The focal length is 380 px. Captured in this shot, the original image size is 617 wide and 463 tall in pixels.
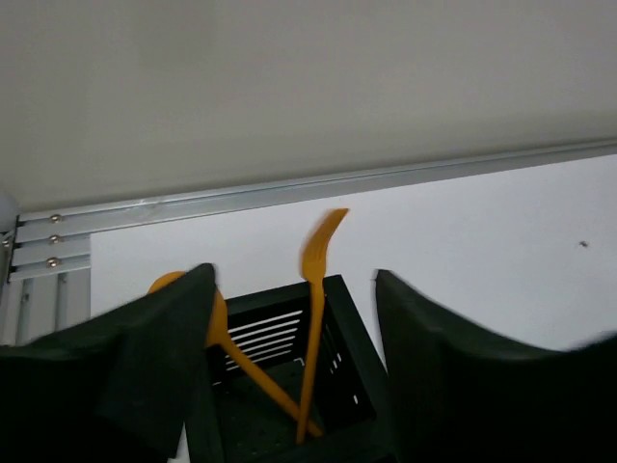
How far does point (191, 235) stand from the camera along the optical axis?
40.4cm

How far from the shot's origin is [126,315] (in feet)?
0.309

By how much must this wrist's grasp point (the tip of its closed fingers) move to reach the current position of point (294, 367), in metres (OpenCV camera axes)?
(-0.005, 0.091, 0.159)

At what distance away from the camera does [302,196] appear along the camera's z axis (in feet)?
1.553

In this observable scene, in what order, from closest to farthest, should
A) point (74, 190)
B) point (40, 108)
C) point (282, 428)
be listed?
1. point (282, 428)
2. point (40, 108)
3. point (74, 190)

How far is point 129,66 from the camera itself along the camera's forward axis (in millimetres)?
334

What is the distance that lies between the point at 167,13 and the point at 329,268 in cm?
27.5

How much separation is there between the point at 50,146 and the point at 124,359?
38.2cm

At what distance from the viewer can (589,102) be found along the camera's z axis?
580mm

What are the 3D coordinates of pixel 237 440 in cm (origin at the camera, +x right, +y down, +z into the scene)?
(-5.3, 15.4, 28.2)

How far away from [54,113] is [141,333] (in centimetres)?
35.4

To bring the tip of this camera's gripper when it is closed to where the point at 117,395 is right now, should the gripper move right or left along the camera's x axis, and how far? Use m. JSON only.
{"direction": "left", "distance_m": 0.034}

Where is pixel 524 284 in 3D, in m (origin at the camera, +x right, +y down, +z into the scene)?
(0.247, 0.056, 0.429)

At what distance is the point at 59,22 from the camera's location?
0.293 m

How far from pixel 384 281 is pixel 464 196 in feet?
1.411

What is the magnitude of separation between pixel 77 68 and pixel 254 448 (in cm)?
34.5

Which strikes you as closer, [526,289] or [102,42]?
[102,42]

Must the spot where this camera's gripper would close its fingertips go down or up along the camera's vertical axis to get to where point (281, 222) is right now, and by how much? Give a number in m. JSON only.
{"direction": "up", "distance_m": 0.031}

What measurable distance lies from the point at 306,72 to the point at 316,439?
1.119 ft

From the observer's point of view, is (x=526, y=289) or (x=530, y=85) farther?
(x=530, y=85)

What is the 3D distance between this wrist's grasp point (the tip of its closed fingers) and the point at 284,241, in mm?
269

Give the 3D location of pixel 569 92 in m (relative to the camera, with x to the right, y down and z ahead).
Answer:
(0.381, -0.208, 0.547)

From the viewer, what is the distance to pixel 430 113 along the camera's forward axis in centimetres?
49.6

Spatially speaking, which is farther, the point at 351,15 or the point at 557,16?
the point at 557,16

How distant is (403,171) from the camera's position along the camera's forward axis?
1.761ft

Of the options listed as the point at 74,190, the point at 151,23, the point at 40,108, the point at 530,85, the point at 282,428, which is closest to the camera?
the point at 282,428

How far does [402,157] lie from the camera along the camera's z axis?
550 mm
